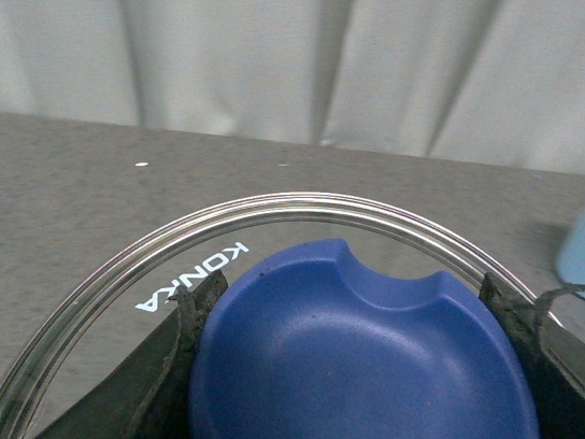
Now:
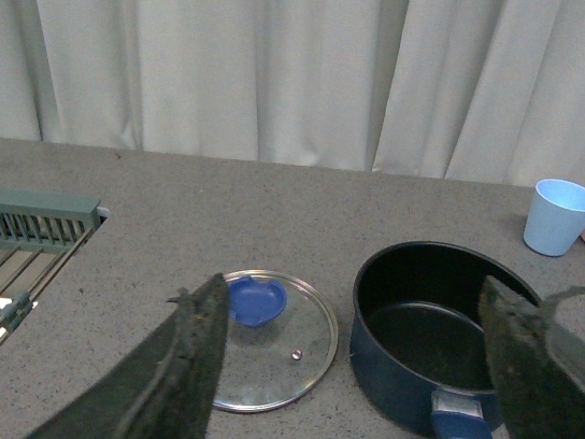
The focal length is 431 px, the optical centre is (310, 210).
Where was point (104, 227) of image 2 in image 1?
out of view
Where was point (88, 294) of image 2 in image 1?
out of view
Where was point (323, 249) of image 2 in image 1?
hidden
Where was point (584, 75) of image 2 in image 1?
out of view
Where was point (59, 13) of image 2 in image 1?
out of view
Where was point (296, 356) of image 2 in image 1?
out of view
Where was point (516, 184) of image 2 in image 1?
[530, 167]
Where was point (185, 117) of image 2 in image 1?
[1, 50]
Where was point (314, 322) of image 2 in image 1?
out of view
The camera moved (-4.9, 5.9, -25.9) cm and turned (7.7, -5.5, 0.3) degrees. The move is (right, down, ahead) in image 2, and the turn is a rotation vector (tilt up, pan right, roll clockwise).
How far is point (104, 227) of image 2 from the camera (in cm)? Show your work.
Same point in image 1: out of view, so can't triangulate
Depth ≈ 57.0 cm
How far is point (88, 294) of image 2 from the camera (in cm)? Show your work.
Same point in image 1: out of view, so can't triangulate
Depth ≈ 46.5 cm
